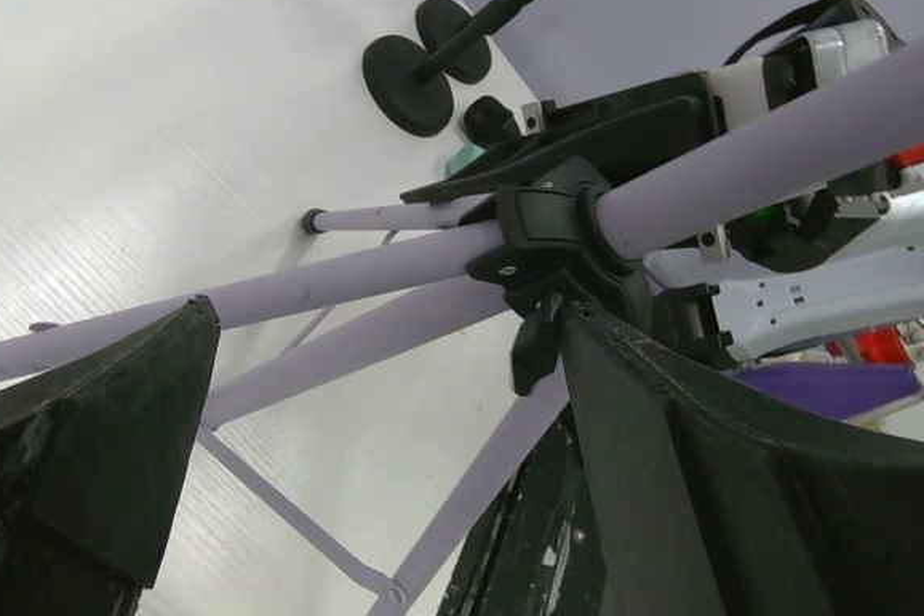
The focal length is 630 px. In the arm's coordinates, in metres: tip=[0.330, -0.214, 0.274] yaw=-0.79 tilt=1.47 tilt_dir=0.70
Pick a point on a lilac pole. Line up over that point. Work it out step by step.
Lilac pole: pixel (865, 116)
Going straight down, the gripper lands at: (78, 485)
Error right in the picture ≈ 0.047 m
Error up in the picture ≈ 0.025 m
Picture right, in the arm's axes = (cos(yaw), sin(yaw)) = (cos(-0.79), sin(-0.79)) = (0.704, -0.710)
Picture up, in the arm's axes = (-sin(yaw), cos(yaw)) = (0.710, 0.704)
Move = error right * picture right + error up * picture up = 0.047 * (0.704, -0.710) + 0.025 * (0.710, 0.704) = (0.051, -0.016) m
New position = tip + move = (0.330, -0.214) + (0.051, -0.016) = (0.381, -0.230) m
Length of the move = sqrt(0.051^2 + (-0.016)^2) = 0.053 m
Already lined up (within 0.02 m)? 0.053 >= 0.02, so no
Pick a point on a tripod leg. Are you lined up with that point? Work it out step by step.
Tripod leg: pixel (435, 311)
Going straight down, the gripper lands at: (78, 485)
Error right in the picture ≈ 0.042 m
Error up in the picture ≈ 0.027 m
Picture right, in the arm's axes = (cos(yaw), sin(yaw)) = (cos(-0.79), sin(-0.79)) = (0.704, -0.710)
Picture up, in the arm's axes = (-sin(yaw), cos(yaw)) = (0.710, 0.704)
Move = error right * picture right + error up * picture up = 0.042 * (0.704, -0.710) + 0.027 * (0.710, 0.704) = (0.049, -0.011) m
New position = tip + move = (0.330, -0.214) + (0.049, -0.011) = (0.379, -0.225) m
Length of the move = sqrt(0.049^2 + (-0.011)^2) = 0.050 m
Lined up (within 0.02 m)? 0.050 >= 0.02, so no
